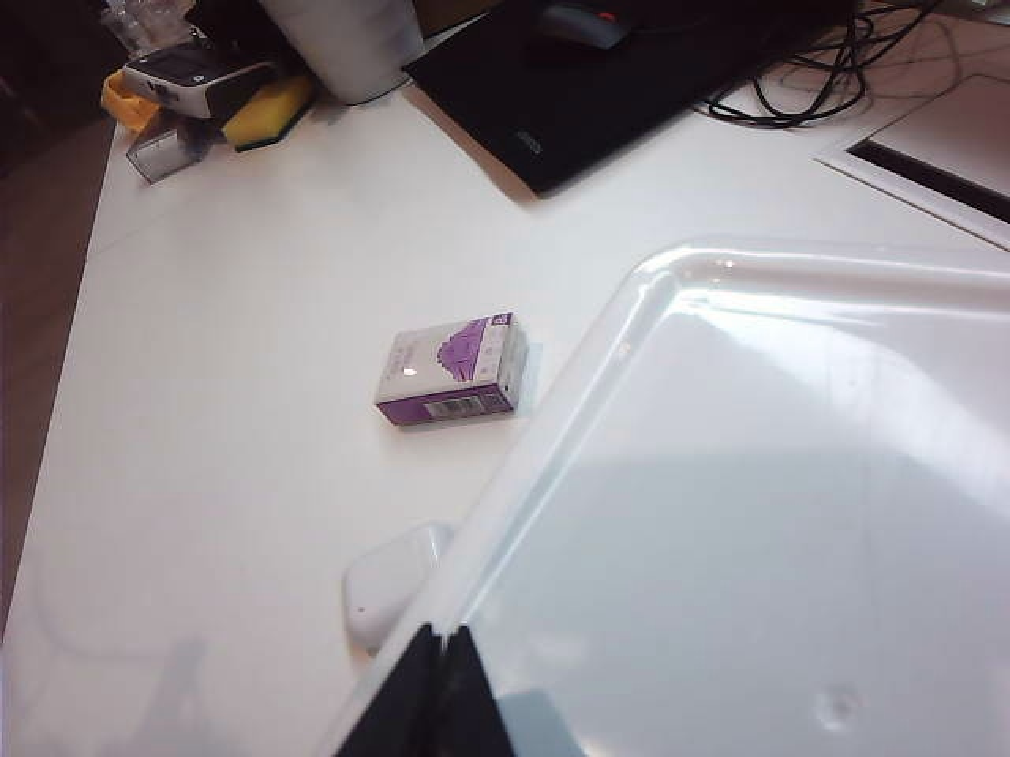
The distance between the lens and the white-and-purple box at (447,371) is 38.1 centimeters.
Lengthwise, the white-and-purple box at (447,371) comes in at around 8.0 centimeters.
